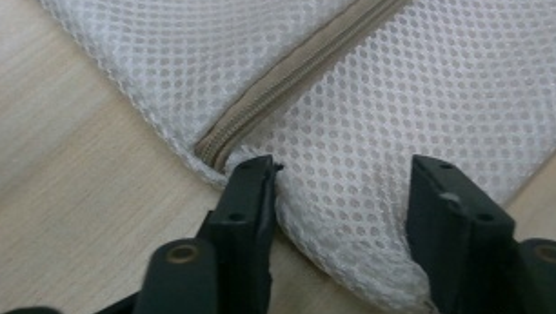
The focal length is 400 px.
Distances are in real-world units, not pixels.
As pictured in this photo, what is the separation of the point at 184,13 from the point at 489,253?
10.6 centimetres

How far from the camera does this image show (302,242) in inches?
3.63

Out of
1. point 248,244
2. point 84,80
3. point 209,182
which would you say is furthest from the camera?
point 84,80

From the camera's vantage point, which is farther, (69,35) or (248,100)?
(69,35)

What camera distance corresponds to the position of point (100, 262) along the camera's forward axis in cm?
11.0

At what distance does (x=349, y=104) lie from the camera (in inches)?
4.29

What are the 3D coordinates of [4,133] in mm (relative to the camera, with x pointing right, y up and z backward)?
(-82, 7, -126)

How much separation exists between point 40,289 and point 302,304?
0.227 ft

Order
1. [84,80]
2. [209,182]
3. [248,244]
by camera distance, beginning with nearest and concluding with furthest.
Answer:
[248,244] → [209,182] → [84,80]

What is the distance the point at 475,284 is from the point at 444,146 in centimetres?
4.5

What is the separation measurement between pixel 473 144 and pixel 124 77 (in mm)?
97

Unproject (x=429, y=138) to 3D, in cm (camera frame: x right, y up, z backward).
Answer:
(4.1, 0.5, -10.4)

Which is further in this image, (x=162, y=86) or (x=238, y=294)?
(x=162, y=86)

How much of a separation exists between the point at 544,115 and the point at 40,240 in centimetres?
14.2

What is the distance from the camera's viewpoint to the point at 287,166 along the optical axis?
101mm

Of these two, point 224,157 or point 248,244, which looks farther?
point 224,157

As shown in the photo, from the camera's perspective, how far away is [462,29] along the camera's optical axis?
0.121 meters

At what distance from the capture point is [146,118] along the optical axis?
11.4 cm

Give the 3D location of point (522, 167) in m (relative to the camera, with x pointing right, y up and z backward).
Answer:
(0.063, -0.003, -0.097)

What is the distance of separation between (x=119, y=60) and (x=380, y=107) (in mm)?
74

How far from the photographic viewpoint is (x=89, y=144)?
0.123 metres

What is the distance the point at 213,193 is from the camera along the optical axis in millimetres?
99

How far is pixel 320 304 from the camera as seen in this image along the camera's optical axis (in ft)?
0.331
